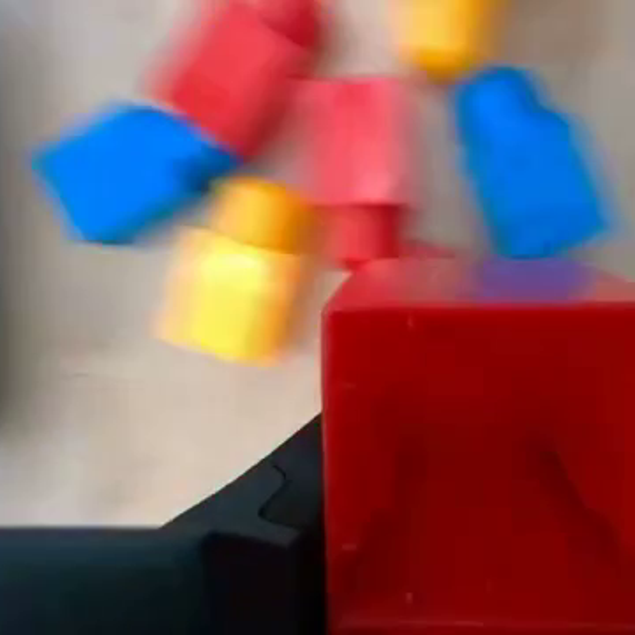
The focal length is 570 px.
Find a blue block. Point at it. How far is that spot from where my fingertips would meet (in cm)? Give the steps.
Where the fingertips would meet: pixel (456, 423), depth ≈ 11.0 cm
Blue block: pixel (129, 168), depth ≈ 17.7 cm
Ahead = object depth − fingertip depth = 17.7 − 11.0 = 6.7 cm
Right of the fingertips ≈ -9.5 cm
Down from the fingertips ≈ -6.7 cm
Distance = √(ahead² + right² + down²) = √(6.7² + (-9.5)² + (-6.7)²) = 13.4 cm
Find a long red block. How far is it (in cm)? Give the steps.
Pixel: (357, 108)
Edge pixels: (307, 173), (411, 170)
Span in pixels = √((411 − 307)² + (173 − 170)²) = 104 px
Real span ≈ 3.1 cm
Depth = focal length × real span / span in pixels = 570 × 3.1 / 104 = 17.0 cm
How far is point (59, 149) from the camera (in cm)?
17.9
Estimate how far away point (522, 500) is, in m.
0.060
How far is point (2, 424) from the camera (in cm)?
22.5
